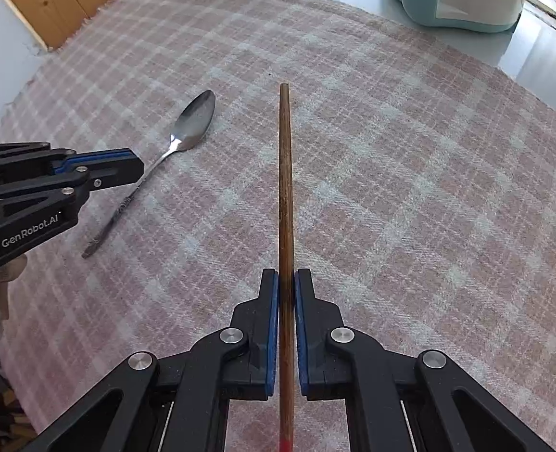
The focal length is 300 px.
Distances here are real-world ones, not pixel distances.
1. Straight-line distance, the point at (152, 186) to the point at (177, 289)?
8 cm.
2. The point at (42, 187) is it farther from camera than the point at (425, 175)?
No.
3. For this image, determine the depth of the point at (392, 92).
19 cm.
